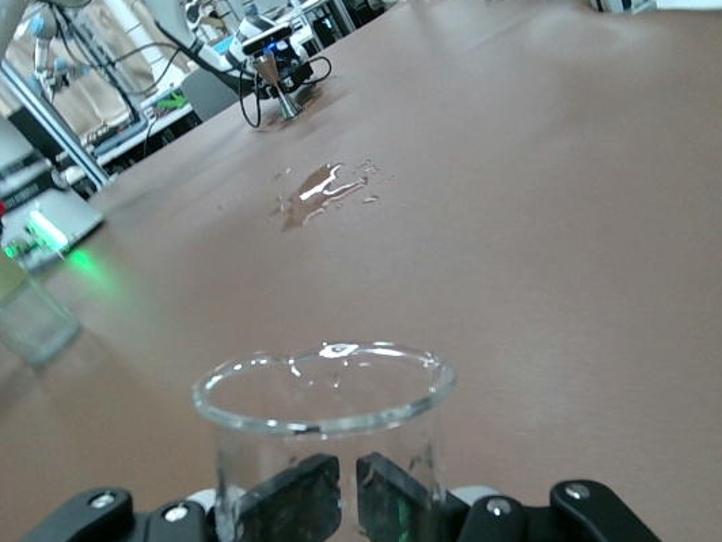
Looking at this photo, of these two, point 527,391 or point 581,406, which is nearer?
point 581,406

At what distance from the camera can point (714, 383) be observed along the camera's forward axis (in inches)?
7.97

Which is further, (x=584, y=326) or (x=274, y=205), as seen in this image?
(x=274, y=205)

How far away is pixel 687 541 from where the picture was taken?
0.550 feet

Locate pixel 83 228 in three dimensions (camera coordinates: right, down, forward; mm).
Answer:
(-574, -88, 1109)

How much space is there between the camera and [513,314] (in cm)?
29.3

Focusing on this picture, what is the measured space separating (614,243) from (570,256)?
0.082ft

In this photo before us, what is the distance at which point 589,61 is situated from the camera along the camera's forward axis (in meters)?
0.51

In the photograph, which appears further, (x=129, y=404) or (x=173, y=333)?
(x=173, y=333)

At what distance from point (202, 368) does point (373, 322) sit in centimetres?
15.9

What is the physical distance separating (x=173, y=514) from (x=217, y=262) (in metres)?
0.51

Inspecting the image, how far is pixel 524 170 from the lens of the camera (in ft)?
1.35

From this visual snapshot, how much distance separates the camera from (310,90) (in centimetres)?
121.3

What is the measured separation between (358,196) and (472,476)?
0.36m

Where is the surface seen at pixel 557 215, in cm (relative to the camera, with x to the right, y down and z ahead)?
(13.2, -3.7, 34.5)

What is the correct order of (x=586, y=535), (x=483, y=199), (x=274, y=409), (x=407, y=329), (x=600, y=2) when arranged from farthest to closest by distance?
1. (x=600, y=2)
2. (x=483, y=199)
3. (x=407, y=329)
4. (x=274, y=409)
5. (x=586, y=535)

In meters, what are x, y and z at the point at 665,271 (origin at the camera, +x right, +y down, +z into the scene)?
(0.156, 0.000, 0.260)

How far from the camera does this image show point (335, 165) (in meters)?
0.67

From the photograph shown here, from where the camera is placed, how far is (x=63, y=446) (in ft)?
1.47

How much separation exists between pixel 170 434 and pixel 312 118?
70.0 cm

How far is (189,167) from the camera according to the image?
1.20m

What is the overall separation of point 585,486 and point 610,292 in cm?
18.4

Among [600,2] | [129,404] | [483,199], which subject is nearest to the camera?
[483,199]
